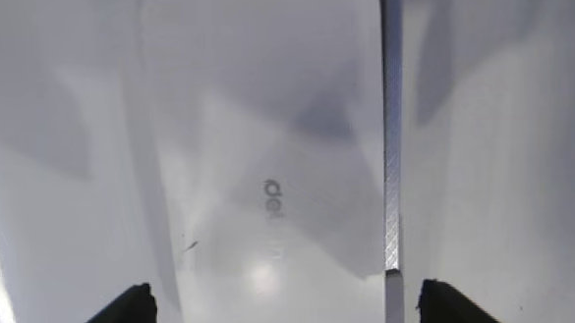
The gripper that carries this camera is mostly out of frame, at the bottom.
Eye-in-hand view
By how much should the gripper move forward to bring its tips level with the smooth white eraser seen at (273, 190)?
about 0.030 m
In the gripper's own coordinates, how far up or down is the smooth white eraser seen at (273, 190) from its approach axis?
up 0.021 m
